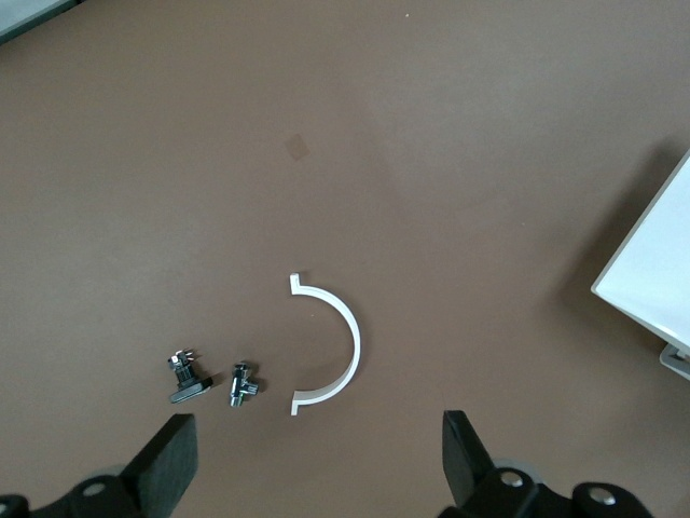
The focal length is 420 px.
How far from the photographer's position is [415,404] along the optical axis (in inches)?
22.91

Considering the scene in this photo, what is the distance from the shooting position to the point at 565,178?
54.0cm

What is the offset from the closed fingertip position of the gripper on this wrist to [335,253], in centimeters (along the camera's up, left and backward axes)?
(7.6, 0.6, -39.4)

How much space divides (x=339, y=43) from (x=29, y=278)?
1.724ft

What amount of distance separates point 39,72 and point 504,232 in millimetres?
641

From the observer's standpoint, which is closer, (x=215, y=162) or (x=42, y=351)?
(x=215, y=162)

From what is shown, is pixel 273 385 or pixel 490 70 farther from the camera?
pixel 273 385

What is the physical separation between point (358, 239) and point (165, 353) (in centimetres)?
31.3

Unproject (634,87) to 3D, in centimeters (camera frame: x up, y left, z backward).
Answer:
(22.2, -36.2, -52.3)

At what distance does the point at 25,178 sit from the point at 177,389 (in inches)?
13.79

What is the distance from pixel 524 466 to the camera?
0.589 metres

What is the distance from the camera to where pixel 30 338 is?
1.914ft

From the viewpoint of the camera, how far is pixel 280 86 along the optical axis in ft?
1.753

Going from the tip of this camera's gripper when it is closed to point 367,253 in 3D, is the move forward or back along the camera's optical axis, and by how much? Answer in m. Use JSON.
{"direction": "forward", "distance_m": 0.393}

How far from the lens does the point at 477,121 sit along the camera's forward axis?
53.4cm

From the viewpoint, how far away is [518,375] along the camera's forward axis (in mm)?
573

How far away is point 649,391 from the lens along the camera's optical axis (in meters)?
0.571

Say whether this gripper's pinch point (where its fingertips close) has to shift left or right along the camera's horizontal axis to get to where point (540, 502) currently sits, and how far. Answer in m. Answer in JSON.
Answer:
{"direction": "right", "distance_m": 0.056}

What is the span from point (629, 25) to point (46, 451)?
0.976 meters

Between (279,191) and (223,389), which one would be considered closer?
(279,191)

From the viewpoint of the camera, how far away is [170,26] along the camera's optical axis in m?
0.528

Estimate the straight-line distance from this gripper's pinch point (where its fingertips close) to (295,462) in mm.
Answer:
491

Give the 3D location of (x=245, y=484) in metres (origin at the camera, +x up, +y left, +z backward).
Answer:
(-0.320, 0.150, -0.602)

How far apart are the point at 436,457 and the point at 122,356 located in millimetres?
465

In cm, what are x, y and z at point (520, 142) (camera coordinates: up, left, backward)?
(15.5, -22.1, -53.6)
